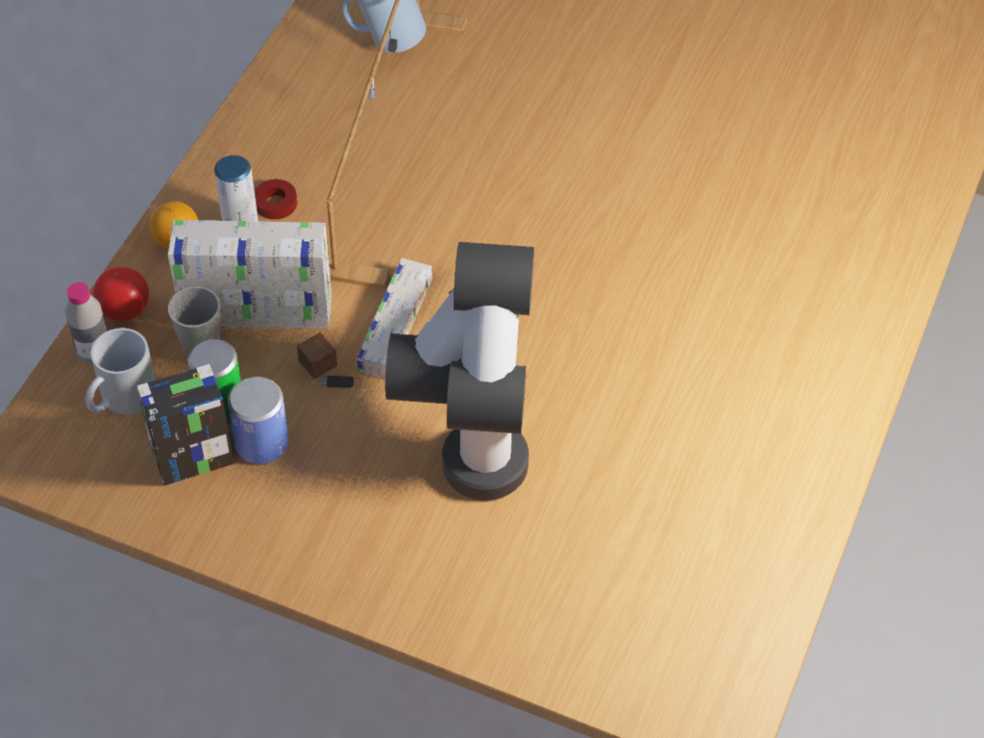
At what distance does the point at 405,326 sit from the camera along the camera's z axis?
8.936ft

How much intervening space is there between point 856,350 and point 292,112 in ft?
3.152

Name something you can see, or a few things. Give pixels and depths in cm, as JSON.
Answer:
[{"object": "cup", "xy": [195, 316], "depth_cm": 270.8}, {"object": "mug", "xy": [119, 371], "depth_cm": 270.1}]

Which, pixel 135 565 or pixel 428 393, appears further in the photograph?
pixel 135 565

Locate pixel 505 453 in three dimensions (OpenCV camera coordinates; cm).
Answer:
(1.9, 11.3, 255.8)

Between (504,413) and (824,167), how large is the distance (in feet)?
2.643

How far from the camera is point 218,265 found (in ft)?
8.674

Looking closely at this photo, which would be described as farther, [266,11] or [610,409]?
[266,11]

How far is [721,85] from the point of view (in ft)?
10.043

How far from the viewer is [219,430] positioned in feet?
8.341

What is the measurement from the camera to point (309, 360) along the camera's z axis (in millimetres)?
2675

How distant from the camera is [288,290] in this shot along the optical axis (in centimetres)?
268.7

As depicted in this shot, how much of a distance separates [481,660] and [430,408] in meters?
0.402

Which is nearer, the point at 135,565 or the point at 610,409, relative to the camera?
the point at 610,409

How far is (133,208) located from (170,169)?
13.2 centimetres

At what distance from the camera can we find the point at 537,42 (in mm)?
3113

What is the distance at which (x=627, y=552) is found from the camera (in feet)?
8.342

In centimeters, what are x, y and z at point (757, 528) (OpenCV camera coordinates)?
(35.9, 21.6, 256.7)
